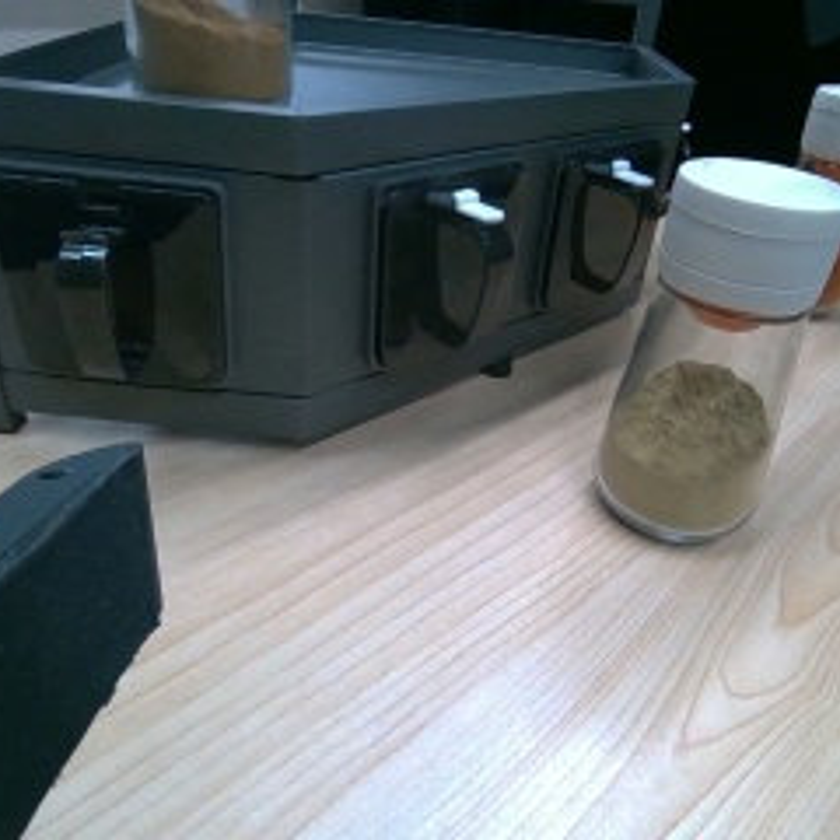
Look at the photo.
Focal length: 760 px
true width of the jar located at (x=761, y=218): 0.060 metres
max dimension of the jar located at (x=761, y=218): 0.156 metres
